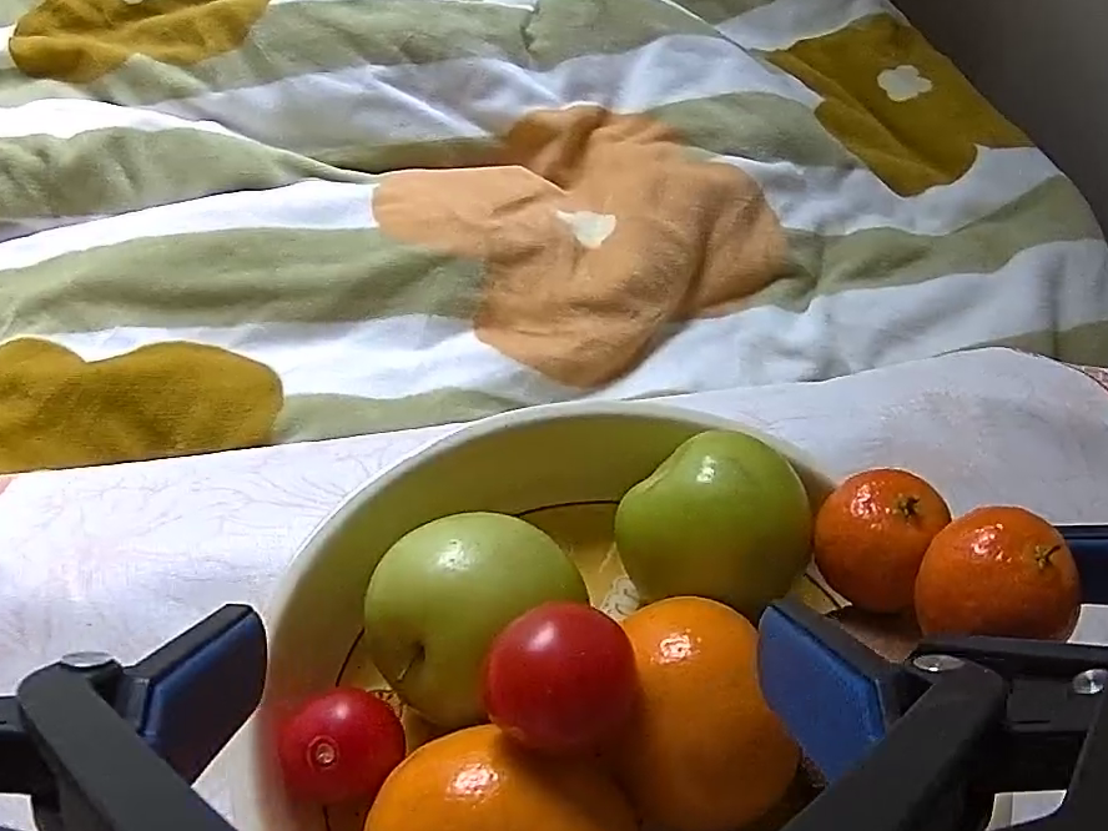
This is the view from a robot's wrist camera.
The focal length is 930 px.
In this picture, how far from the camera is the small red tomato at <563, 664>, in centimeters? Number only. 18.2
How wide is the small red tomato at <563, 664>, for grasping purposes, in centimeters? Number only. 3.2
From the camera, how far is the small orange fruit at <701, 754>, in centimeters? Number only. 19.3
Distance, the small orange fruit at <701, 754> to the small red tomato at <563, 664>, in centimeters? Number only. 4.2
